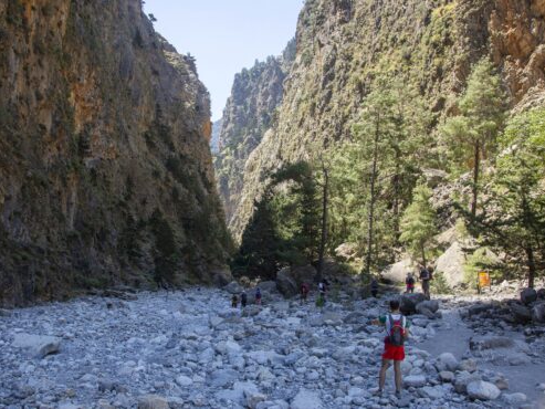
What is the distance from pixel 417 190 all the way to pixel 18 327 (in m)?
26.8

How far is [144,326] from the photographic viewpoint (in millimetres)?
15661

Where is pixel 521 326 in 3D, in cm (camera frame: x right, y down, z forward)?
(695, 343, 1421)

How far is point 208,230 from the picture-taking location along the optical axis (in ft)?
157

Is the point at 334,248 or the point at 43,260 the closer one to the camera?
the point at 43,260

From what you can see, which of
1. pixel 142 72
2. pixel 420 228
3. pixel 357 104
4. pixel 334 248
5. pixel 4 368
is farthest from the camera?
pixel 357 104

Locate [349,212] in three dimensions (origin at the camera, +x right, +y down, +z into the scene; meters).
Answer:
(6.44, 0.70, 41.37)

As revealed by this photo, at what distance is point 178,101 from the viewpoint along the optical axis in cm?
6097

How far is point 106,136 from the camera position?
1410 inches

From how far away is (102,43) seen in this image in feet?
126

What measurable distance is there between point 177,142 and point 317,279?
31.0 meters

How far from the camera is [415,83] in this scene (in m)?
58.6

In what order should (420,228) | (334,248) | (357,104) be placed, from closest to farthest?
(420,228) < (334,248) < (357,104)

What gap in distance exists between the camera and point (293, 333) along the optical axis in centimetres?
1431

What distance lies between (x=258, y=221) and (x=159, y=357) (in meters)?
26.8

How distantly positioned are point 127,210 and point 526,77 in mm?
37477

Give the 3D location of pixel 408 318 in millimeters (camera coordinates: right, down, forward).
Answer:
(4481, 3792, 16504)

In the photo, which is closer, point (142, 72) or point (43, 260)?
point (43, 260)

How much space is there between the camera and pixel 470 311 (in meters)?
16.9

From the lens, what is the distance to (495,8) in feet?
167

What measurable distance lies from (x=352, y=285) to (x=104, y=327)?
19.1 meters

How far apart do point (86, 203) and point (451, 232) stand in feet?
84.0

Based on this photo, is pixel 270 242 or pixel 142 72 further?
pixel 142 72
